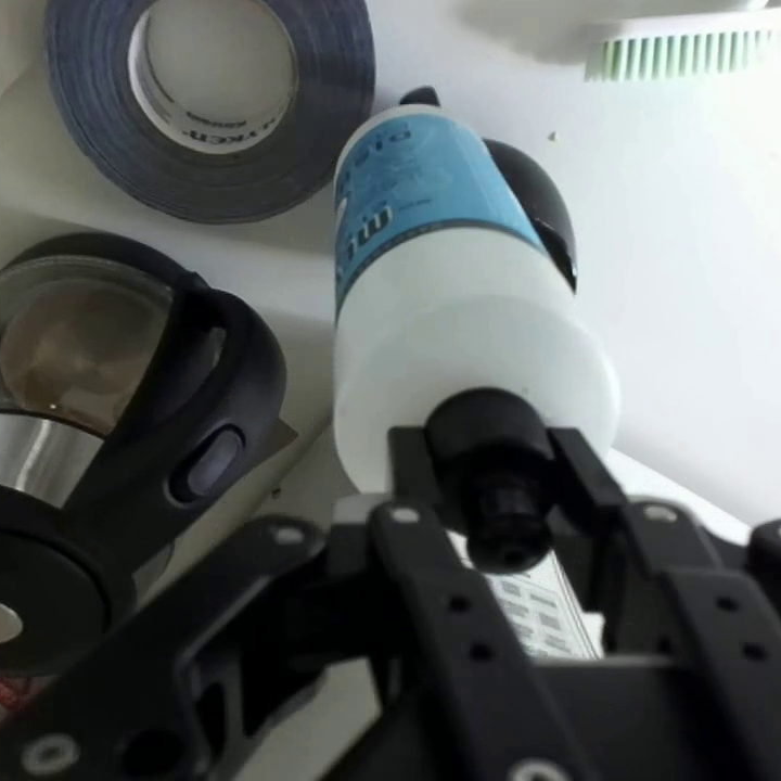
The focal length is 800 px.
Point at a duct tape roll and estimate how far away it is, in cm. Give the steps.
Pixel: (222, 164)
Opposite edges: (60, 111), (369, 111)
Span in pixels = 369 - 60 = 309 px
Real span ≈ 14.9 cm
Depth = focal length · real span / span in pixels = 800 · 14.9 / 309 = 38.6 cm
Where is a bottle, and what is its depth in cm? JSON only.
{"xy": [458, 323], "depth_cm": 17.3}
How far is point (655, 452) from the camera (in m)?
0.576
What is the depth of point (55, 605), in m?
0.333
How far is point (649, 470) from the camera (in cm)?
57.4
